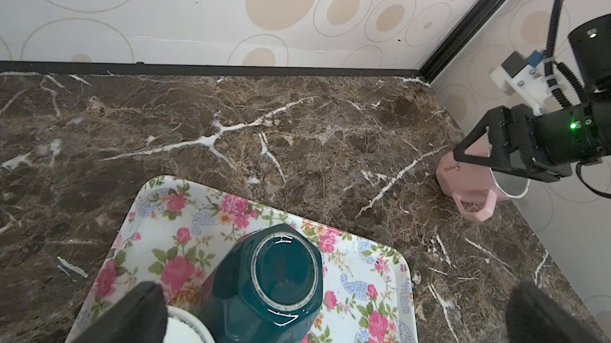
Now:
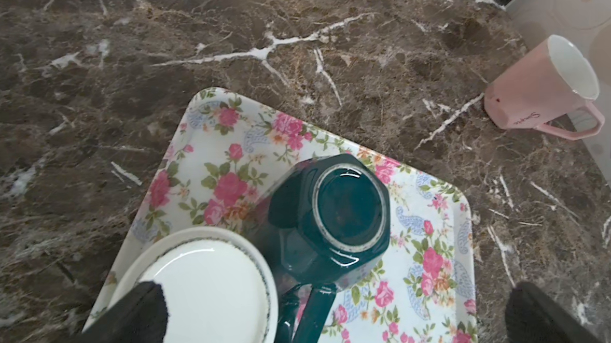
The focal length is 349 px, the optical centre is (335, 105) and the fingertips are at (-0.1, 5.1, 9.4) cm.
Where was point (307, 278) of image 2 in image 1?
out of view
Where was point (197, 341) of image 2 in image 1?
out of view
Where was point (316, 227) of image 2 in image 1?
[255, 292]
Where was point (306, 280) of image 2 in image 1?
out of view
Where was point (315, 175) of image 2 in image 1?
[253, 245]
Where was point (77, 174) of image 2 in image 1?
[21, 273]
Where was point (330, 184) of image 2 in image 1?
[267, 252]
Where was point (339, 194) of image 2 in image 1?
[275, 259]
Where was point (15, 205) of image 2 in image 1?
out of view
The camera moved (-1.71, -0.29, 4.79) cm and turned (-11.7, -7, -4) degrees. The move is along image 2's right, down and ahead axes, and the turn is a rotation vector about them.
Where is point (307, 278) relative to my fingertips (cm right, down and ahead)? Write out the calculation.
In image 1: out of view, so can't triangulate
Depth by eye ≈ 19.5 cm
Right of the camera ≈ -1.6 cm
Down from the camera ≈ 9.1 cm
From the fingertips = (right, down, depth) - fingertips = (-1.6, 9.1, 19.5) - (-0.1, 5.1, 9.4) = (-1.5, 4.0, 10.1) cm
Would closing now pinch that exact spot? no
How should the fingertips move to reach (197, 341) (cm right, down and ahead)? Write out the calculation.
In image 1: out of view, so can't triangulate
Depth by eye ≈ 16.6 cm
Right of the camera ≈ -6.6 cm
Down from the camera ≈ 10.5 cm
From the fingertips = (right, down, depth) - fingertips = (-6.6, 10.5, 16.6) - (-0.1, 5.1, 9.4) = (-6.5, 5.4, 7.2) cm
Would closing now pinch that exact spot? no
